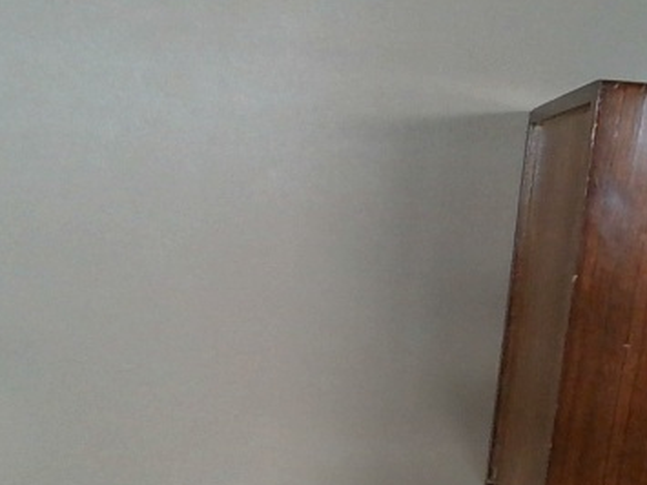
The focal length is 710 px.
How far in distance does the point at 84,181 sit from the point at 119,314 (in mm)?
122

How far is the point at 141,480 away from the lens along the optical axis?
2.197 ft

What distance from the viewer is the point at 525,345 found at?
52.2 cm

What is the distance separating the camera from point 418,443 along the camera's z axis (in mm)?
640

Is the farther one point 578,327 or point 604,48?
point 604,48

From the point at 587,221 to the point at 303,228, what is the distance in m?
0.28

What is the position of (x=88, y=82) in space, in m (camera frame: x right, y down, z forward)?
(-0.202, -0.136, 0.641)

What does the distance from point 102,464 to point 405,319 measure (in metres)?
0.32

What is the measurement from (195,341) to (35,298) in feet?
0.50

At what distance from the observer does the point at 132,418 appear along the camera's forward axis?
665mm

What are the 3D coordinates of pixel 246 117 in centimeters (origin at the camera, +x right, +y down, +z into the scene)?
(-6.5, -10.6, 63.0)

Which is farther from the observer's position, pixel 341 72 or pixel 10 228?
pixel 10 228

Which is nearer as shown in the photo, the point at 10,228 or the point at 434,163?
the point at 434,163

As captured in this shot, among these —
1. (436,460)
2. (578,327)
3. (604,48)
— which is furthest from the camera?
(436,460)

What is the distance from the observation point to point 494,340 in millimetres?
625

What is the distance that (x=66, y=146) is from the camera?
0.65 meters

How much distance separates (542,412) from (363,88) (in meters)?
0.32

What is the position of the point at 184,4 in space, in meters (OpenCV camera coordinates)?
(-0.116, -0.199, 0.627)

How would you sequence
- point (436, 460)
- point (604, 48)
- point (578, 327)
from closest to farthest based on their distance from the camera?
1. point (578, 327)
2. point (604, 48)
3. point (436, 460)

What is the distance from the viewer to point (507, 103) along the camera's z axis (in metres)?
0.61

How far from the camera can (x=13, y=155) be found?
2.142 ft

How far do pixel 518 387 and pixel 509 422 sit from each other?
3.9 cm

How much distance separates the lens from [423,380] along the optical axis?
63.5cm
